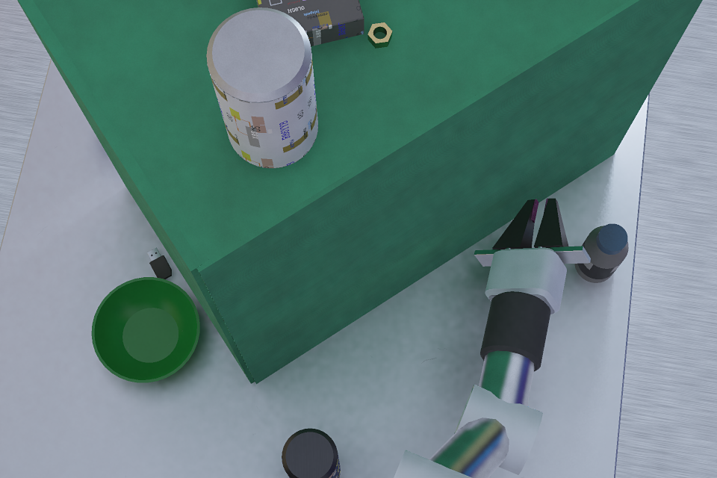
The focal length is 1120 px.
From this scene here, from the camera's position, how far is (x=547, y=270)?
3.591 feet

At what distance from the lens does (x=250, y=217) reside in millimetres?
797

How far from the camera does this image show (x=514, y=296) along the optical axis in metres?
1.086

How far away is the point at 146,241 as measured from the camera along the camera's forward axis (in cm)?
125.6

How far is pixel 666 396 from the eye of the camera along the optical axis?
81.30 inches

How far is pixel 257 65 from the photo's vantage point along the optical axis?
27.48 inches

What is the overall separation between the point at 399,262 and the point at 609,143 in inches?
11.19

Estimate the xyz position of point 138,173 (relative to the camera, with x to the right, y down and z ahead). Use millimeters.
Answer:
(-158, -47, 806)

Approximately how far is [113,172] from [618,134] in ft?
1.860

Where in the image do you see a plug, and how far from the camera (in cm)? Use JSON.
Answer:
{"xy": [159, 264], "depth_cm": 124.0}

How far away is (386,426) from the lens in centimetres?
119.3

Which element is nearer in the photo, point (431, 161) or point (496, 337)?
point (431, 161)

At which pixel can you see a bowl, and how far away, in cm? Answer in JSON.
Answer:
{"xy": [146, 329], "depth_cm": 122.2}

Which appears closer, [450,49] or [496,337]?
[450,49]

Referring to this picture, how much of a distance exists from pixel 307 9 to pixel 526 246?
1.413 ft

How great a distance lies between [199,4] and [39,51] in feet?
5.060

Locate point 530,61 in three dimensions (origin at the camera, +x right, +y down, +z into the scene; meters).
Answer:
(0.128, -0.132, 0.833)

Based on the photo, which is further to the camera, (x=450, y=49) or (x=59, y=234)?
(x=59, y=234)

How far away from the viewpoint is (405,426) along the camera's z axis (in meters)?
1.193
